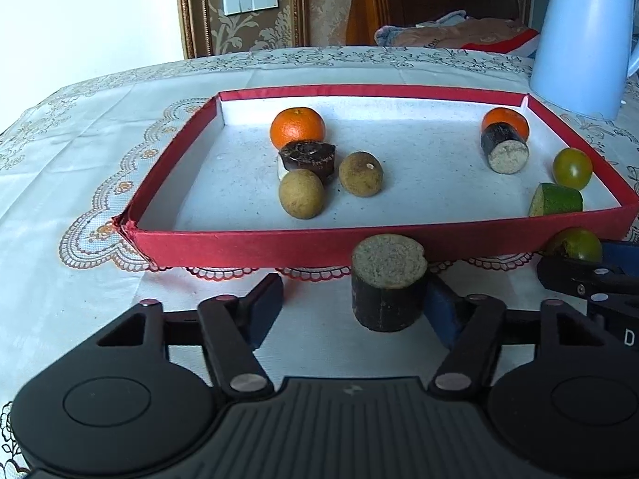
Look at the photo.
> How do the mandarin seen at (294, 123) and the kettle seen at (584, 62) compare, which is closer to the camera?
the mandarin
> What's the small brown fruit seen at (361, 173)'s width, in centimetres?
2.8 cm
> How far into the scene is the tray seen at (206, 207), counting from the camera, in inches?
8.6 in
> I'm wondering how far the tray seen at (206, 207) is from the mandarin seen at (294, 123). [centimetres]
8.9 cm
